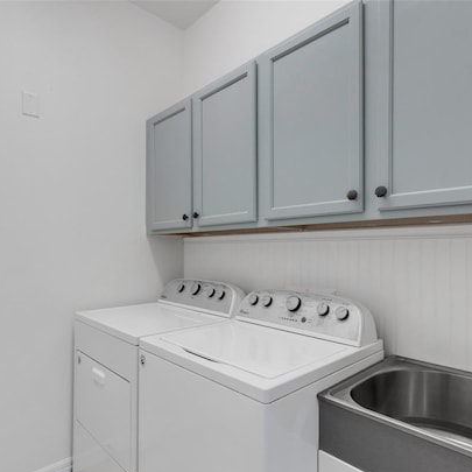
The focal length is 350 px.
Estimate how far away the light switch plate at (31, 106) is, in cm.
178.0
